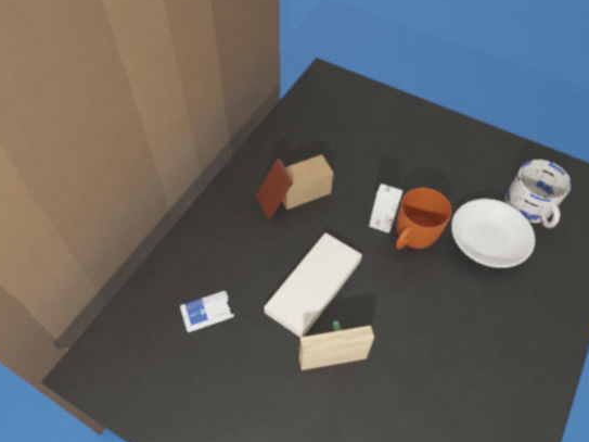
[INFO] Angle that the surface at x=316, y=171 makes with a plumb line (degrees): 89
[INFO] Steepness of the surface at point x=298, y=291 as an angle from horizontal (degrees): 0
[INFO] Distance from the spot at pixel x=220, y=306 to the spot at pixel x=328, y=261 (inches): 8.5
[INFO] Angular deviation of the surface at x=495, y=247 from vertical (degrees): 90
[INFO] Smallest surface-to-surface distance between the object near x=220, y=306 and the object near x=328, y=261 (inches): 2.3
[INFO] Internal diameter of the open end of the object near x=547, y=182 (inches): 3.6
